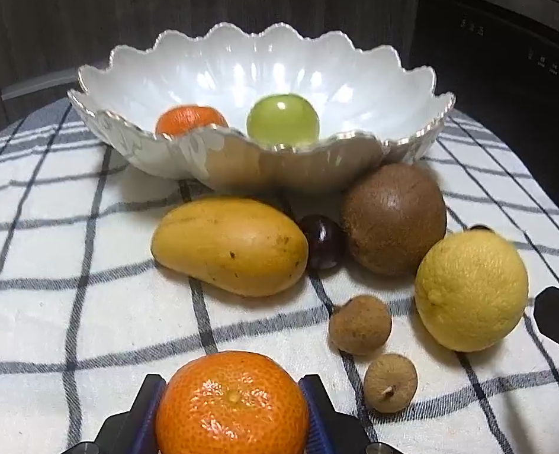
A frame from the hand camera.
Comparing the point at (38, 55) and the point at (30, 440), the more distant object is the point at (38, 55).
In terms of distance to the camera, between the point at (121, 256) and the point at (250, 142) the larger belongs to the point at (121, 256).
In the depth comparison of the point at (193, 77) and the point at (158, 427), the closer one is the point at (158, 427).
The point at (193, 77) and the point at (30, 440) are 33.2 cm apart.
